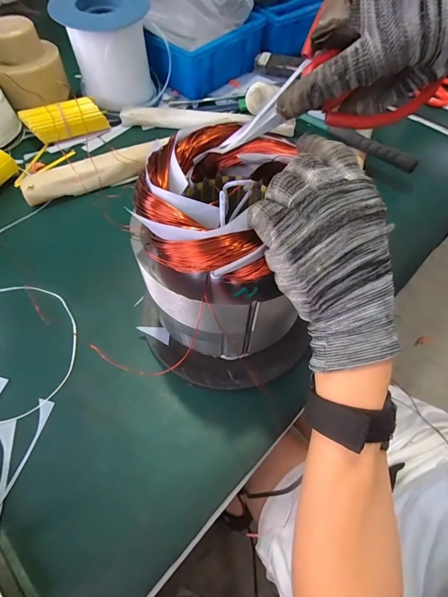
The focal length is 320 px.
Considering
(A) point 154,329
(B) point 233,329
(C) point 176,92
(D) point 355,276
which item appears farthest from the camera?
(C) point 176,92

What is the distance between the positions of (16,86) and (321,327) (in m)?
0.609

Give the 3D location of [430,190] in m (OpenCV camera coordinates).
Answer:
(0.314, -0.165, 0.493)

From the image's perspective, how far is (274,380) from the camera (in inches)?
13.04

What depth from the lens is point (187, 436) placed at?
1.062 ft

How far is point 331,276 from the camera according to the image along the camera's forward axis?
19.0 centimetres

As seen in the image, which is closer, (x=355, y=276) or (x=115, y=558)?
(x=355, y=276)

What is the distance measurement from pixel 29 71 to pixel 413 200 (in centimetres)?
62.0

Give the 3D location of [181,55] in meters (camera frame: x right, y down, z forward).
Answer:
(-0.072, -0.412, 0.547)

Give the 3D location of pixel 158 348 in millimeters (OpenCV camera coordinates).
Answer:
(-70, 54, 348)

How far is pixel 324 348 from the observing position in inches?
8.42

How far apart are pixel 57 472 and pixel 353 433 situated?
266mm

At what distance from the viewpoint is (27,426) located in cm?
31.7

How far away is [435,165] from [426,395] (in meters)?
0.798

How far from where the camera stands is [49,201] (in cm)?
46.9

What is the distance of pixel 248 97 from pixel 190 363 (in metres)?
0.440

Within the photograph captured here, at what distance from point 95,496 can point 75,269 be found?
26.1 centimetres

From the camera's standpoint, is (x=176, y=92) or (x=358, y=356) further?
(x=176, y=92)

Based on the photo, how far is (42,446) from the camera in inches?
12.17

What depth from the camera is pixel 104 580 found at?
263 mm

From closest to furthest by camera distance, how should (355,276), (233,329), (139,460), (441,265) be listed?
(355,276) < (233,329) < (139,460) < (441,265)

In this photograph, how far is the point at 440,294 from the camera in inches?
47.74
